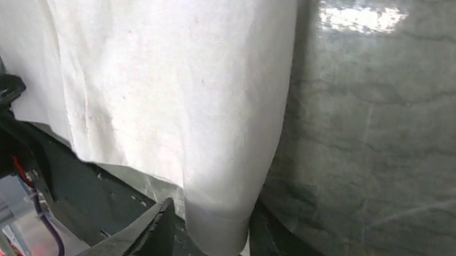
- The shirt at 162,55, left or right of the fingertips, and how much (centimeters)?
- Left 1.8 cm
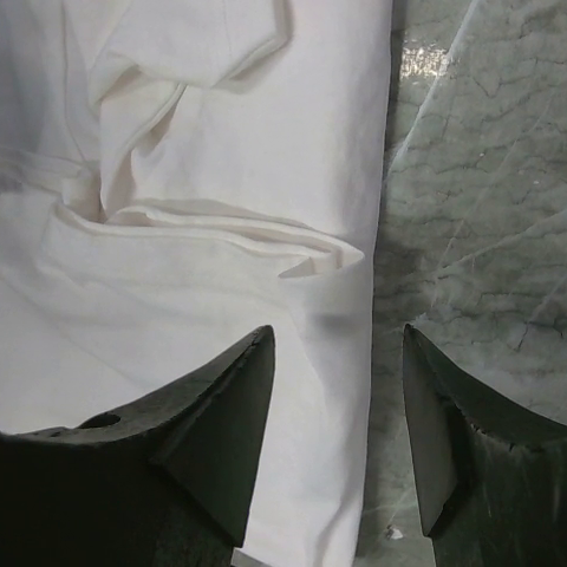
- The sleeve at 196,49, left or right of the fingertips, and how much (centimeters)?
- Left 5.3 cm
